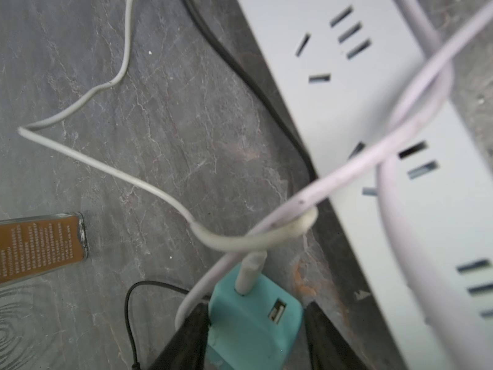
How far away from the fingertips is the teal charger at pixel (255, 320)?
It measures 0.7 centimeters.
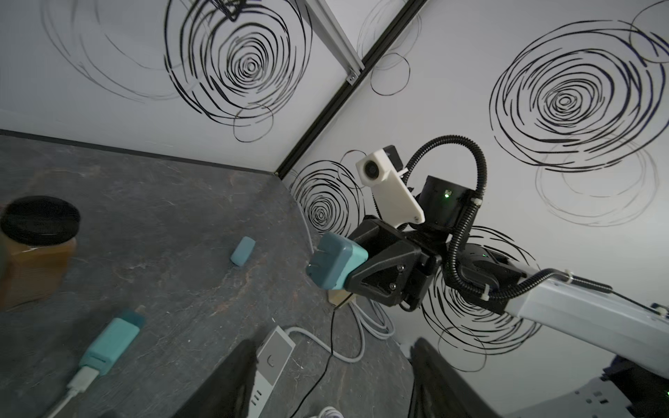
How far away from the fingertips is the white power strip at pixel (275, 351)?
It measures 30.7 centimeters.
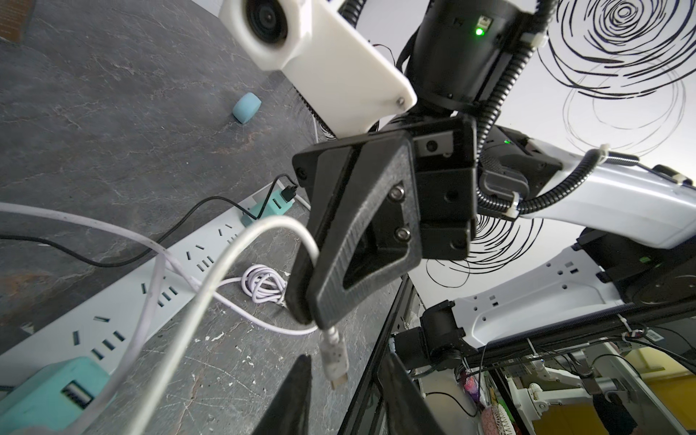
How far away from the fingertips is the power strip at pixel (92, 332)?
It measures 16.4 centimeters.
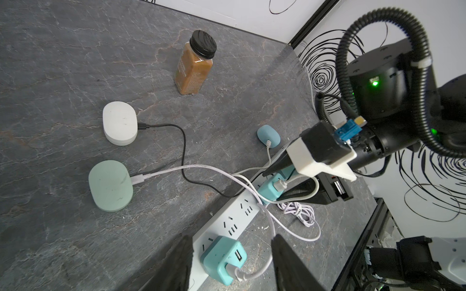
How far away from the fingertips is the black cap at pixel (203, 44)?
It measures 26.4 centimeters.
